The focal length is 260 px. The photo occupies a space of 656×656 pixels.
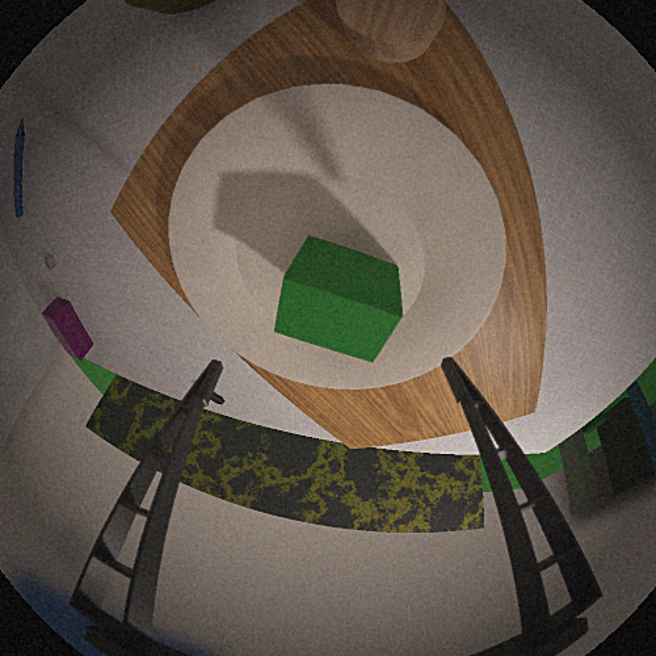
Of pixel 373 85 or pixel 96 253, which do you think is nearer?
pixel 373 85

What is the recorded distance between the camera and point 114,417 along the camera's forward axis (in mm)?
518

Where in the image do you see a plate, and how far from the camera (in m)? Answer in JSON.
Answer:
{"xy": [348, 198], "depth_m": 0.120}

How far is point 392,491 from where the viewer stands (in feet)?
1.598

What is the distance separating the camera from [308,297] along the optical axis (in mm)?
109

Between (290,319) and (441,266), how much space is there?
3.45 inches

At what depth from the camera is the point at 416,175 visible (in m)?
0.099

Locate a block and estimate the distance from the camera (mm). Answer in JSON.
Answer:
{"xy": [340, 299], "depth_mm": 107}

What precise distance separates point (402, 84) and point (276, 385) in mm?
264

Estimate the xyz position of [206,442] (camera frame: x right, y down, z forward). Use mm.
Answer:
(-296, 277, 530)

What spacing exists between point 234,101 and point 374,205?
0.317ft

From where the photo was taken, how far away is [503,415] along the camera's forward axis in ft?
0.777

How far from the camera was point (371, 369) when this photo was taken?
7.60 inches

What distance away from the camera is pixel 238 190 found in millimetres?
120

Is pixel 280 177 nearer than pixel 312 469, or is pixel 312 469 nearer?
pixel 280 177

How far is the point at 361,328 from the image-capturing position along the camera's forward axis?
116 mm

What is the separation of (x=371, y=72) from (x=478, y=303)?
0.451ft

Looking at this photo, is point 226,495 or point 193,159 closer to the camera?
point 193,159

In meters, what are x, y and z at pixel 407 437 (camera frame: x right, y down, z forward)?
(0.101, 0.141, 0.297)
